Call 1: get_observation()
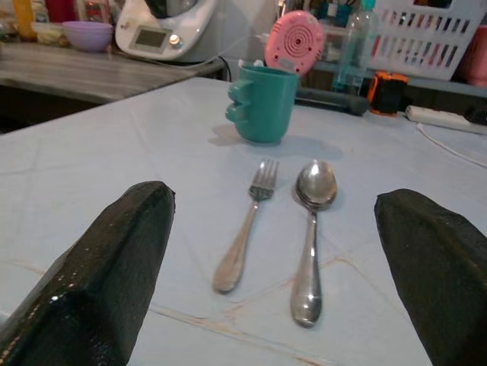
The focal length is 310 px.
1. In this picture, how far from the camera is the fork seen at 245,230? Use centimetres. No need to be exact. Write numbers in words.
twenty-four centimetres
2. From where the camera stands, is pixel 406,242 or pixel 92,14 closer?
pixel 406,242
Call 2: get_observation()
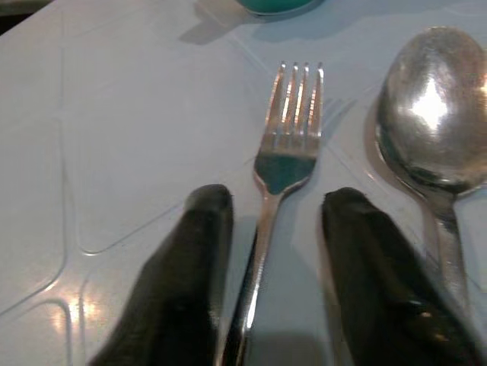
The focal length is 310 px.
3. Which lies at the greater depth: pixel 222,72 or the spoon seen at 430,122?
pixel 222,72
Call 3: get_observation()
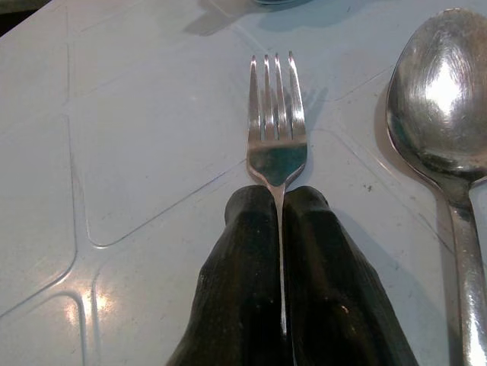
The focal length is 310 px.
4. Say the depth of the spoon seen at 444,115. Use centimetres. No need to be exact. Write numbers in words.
ten centimetres
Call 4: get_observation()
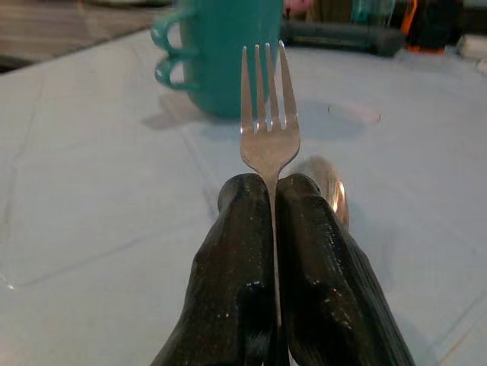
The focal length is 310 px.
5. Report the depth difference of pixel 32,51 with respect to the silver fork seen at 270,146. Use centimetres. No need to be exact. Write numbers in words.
twenty-nine centimetres
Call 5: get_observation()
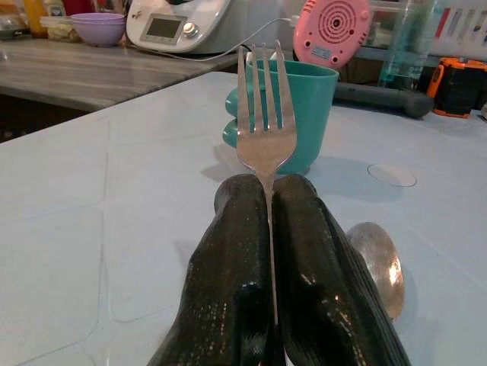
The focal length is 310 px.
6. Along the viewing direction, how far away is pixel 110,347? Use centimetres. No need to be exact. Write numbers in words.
thirteen centimetres
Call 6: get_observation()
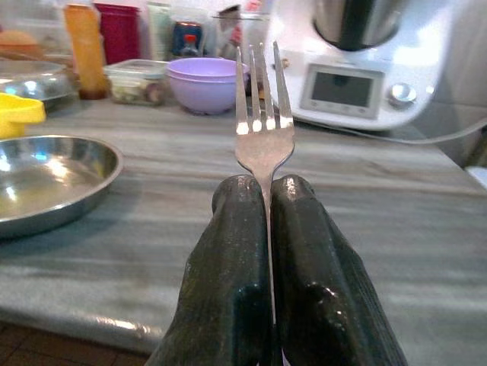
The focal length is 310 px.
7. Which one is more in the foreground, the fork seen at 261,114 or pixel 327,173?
the fork seen at 261,114
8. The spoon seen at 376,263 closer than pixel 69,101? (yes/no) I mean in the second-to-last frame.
yes
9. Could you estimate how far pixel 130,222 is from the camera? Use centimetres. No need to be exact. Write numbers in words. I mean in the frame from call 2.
eleven centimetres
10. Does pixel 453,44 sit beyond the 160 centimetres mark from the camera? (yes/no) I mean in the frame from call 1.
no
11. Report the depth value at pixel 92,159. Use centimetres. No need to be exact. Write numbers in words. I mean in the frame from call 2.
fourteen centimetres
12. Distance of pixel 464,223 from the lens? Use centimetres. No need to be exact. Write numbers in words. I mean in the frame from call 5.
twenty-four centimetres
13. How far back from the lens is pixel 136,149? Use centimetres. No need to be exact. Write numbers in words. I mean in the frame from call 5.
thirty-one centimetres
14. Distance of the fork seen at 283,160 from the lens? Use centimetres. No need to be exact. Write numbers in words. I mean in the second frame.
eleven centimetres
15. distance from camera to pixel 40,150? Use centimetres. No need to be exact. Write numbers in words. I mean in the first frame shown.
thirty-two centimetres
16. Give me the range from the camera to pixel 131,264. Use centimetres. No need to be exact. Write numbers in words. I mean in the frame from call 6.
twenty-two centimetres
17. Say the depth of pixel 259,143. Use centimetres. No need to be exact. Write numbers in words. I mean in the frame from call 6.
twelve centimetres
